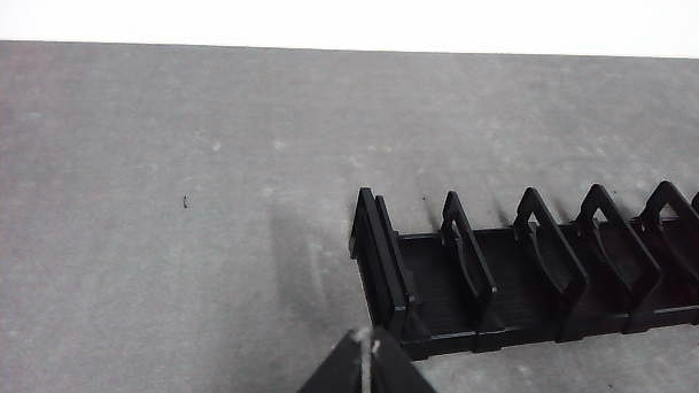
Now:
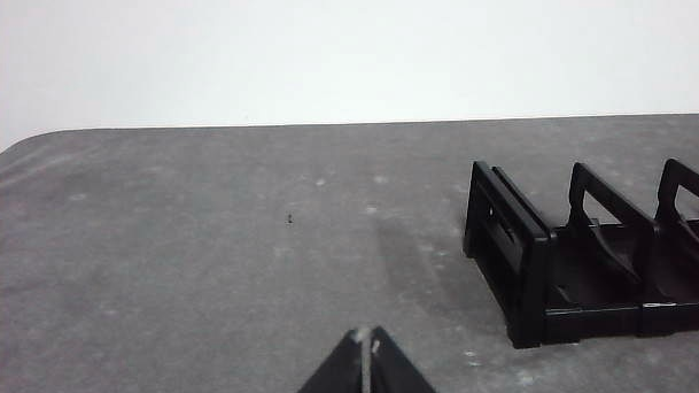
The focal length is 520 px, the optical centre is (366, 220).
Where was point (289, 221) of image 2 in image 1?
[184, 205]
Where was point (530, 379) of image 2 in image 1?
out of view
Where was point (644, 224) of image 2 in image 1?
[487, 282]
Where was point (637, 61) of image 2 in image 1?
[546, 3]
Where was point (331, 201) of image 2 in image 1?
[227, 177]
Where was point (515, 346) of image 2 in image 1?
hidden
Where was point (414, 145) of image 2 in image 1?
[317, 90]
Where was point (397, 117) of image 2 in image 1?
[302, 43]
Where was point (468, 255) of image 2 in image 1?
[352, 256]
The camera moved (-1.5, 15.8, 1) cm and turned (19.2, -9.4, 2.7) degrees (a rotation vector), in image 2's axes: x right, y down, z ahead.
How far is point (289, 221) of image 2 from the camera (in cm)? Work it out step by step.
Match in image 1: (184, 205)
Lens distortion: small
Corrected for the turn = (184, 205) rotated by (-19.2, 9.4, -2.7) degrees = (273, 388)
Shift in y = 388 − 221 = 167 px
Pixels from centre = 388 − 220 = 168 px
Depth = (focal length × move down − pixels from centre × move ahead) ÷ shift = (520 × 15.8 − 168 × 1) ÷ 167 = (8216 − 168) ÷ 167 = 8048 ÷ 167 = 48.2 cm
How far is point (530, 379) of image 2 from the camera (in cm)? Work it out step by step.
Match in image 1: out of view, so can't triangulate
Estimated depth ≈ 30.3 cm
